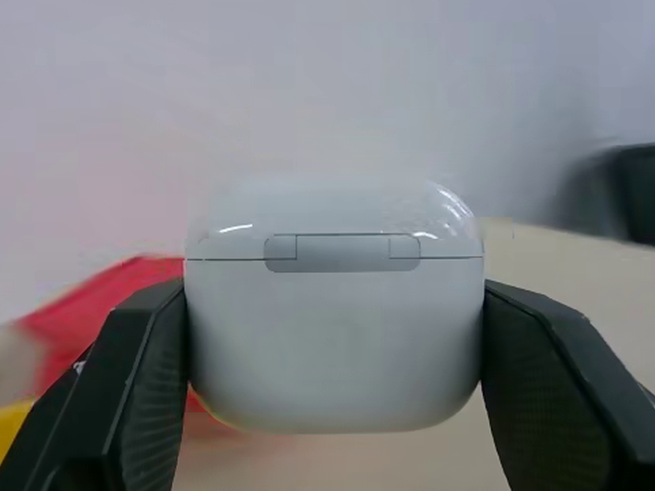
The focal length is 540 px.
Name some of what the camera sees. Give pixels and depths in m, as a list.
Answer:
- white case (334,308): 0.088 m

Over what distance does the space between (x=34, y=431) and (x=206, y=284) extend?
0.035 meters

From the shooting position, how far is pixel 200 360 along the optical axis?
0.090 meters

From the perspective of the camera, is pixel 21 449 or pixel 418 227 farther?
pixel 418 227

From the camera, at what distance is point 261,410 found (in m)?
0.089

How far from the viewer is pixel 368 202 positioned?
89 mm

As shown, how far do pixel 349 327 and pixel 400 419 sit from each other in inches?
0.72

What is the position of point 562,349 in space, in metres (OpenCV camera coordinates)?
(0.030, 0.013, 0.070)

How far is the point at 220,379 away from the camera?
0.089 metres

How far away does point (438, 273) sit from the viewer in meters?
0.089

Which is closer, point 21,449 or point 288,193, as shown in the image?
point 21,449

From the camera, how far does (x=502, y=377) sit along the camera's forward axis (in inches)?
3.44

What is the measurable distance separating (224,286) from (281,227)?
0.014 meters

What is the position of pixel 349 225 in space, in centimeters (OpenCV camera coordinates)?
(0.3, -0.3, 8.8)

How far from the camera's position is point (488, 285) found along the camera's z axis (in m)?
0.097

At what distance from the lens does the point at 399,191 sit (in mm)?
90
